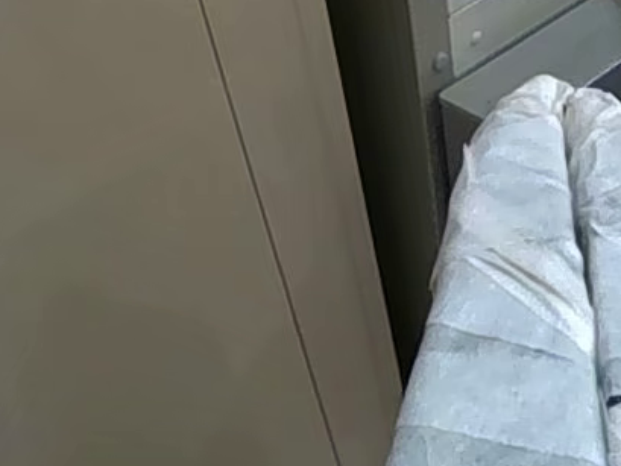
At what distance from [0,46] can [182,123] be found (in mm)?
105

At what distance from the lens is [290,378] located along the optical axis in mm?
688

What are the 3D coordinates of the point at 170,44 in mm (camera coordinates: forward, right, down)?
(479, -64, -90)

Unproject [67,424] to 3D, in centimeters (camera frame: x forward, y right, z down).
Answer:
(57.9, -12.9, 10.2)

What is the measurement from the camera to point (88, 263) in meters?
0.526

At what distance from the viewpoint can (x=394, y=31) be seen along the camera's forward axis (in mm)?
557

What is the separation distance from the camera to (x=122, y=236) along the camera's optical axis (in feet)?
1.731

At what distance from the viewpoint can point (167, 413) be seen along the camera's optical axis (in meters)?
0.628

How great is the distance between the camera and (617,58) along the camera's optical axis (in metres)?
0.568

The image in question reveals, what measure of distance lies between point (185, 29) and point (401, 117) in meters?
0.168

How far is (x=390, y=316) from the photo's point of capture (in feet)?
2.506

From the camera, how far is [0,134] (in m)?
0.454

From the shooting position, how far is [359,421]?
77.0 cm

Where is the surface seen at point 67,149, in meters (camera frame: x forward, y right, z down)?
(0.479, -0.109, -0.040)

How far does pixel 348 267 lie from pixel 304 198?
0.081m
